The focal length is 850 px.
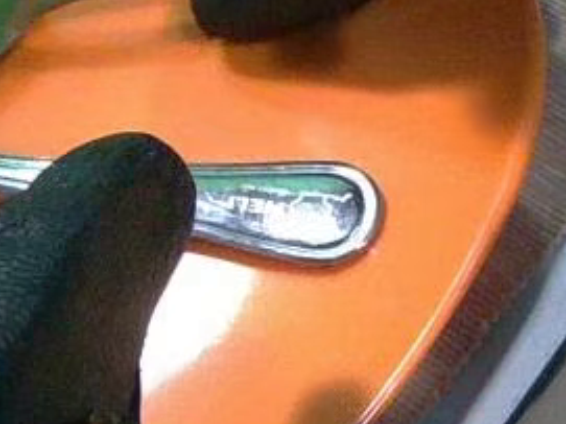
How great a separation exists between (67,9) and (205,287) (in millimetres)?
79

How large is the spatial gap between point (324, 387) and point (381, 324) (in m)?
0.015

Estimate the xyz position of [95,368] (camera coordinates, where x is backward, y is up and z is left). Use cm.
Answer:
(-7.9, -1.4, 1.6)

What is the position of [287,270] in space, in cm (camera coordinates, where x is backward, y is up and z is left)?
(-16.3, -1.1, -0.1)

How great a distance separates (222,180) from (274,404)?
0.043 meters

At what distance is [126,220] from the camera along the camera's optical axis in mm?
85

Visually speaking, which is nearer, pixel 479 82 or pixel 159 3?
pixel 479 82

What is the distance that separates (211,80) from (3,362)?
0.412 ft

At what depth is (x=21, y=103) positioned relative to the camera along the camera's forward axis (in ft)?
0.630

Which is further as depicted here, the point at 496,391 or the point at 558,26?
the point at 558,26

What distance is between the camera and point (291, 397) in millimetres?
153

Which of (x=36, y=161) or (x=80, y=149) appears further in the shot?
(x=36, y=161)

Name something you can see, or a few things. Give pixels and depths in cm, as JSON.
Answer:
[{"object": "plate", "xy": [389, 101], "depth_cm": 16.9}]

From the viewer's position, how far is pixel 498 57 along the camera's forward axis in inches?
6.38

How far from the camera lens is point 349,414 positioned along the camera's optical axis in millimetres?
149

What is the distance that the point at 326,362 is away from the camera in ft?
0.505

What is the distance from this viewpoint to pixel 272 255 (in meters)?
0.162

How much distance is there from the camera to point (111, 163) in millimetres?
87
